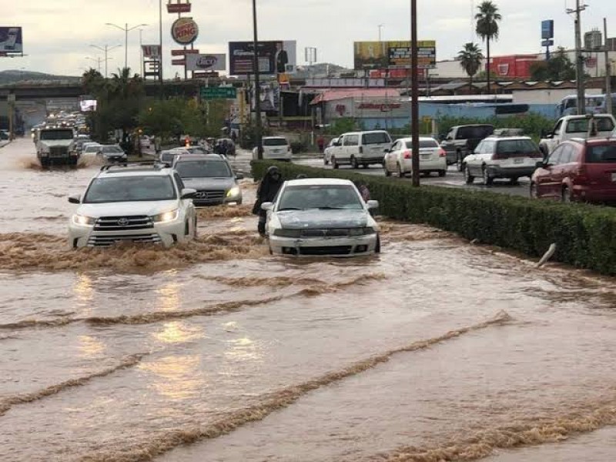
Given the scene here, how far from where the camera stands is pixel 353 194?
65.8 ft

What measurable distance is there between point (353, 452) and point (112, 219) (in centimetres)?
1228

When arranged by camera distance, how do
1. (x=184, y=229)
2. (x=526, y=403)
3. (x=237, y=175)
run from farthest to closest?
(x=237, y=175)
(x=184, y=229)
(x=526, y=403)

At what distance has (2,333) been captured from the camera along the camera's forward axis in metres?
14.1

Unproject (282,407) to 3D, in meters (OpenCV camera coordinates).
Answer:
(-0.21, 1.42, 9.62)

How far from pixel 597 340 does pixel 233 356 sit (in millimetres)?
3794

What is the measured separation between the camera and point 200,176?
105 feet

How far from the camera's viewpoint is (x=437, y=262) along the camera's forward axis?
2016cm

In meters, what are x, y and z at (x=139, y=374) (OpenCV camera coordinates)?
(-1.55, 1.33, 11.07)

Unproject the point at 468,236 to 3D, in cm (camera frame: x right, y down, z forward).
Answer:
(305, 11, 2275)

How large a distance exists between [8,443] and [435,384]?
372 centimetres

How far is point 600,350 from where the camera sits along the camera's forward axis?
11.9 meters

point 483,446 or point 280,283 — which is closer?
point 483,446

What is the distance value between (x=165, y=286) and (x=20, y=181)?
41.0 m

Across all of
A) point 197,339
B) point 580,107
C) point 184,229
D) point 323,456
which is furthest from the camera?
point 580,107

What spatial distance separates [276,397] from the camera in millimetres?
9945

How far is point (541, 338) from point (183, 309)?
4902 mm

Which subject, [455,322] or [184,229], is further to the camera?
[184,229]

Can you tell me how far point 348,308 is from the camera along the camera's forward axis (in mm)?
15273

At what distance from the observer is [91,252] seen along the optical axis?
19969mm

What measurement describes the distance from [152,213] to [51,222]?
1288 cm

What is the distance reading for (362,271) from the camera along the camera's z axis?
1831 cm

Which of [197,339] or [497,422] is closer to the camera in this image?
[497,422]
